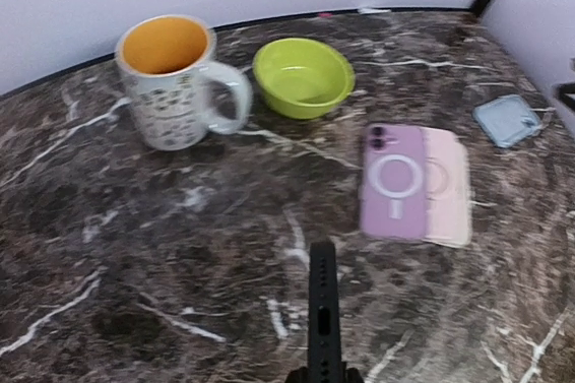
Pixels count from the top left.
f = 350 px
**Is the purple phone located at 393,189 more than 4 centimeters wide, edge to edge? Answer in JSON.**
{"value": true}

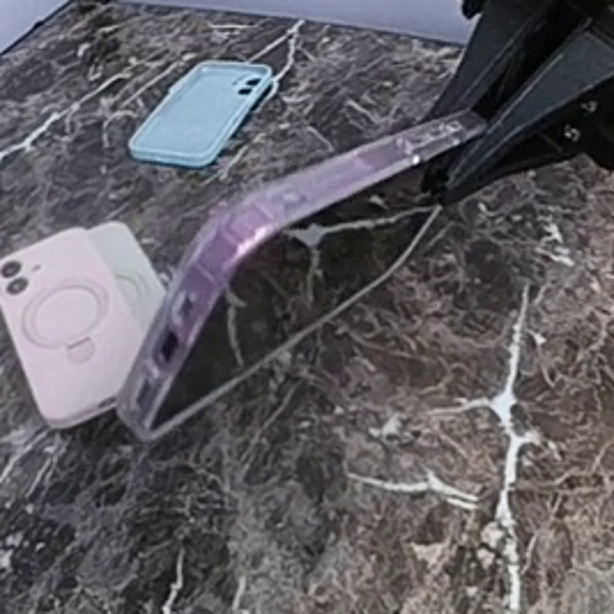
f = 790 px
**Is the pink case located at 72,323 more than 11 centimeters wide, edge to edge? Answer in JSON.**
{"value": false}

